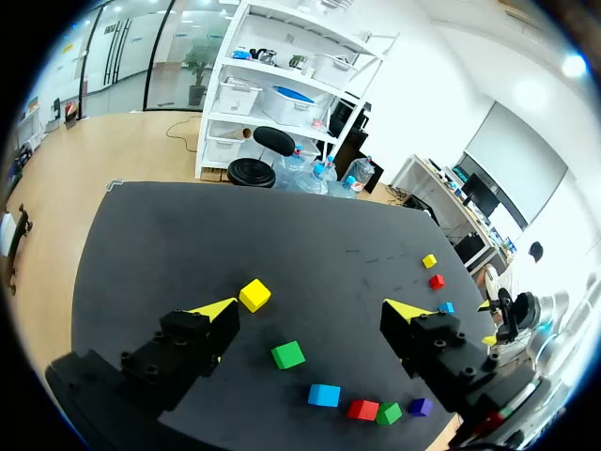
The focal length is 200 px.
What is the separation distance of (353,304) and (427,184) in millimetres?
3533

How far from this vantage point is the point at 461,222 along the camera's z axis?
2.520 metres

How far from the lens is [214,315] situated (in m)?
0.075

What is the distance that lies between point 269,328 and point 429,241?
656 millimetres

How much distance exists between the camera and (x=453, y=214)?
2655 millimetres

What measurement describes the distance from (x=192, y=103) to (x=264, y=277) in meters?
3.376

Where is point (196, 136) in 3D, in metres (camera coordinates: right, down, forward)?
(-1.337, -1.105, 1.880)

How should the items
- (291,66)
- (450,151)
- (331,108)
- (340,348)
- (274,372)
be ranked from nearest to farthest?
1. (274,372)
2. (340,348)
3. (291,66)
4. (331,108)
5. (450,151)

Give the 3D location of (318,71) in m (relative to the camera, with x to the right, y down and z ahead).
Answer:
(0.068, -1.152, 1.102)

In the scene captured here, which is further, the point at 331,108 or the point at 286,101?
the point at 331,108

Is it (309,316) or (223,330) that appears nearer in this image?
(223,330)

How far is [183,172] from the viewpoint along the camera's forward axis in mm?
1438

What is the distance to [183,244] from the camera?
270mm

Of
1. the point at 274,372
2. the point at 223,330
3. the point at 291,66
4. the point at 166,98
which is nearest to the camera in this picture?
the point at 223,330

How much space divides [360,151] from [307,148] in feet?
2.822

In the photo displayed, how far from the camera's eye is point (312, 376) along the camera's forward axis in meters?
0.219

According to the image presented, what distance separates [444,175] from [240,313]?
3066 mm

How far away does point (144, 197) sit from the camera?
282mm

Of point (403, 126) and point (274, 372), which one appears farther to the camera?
point (403, 126)

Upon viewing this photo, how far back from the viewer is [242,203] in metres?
0.387

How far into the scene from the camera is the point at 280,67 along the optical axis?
1.076 metres

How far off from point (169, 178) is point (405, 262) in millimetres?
1757

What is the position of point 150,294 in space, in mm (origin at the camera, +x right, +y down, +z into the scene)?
(-218, 89, 195)
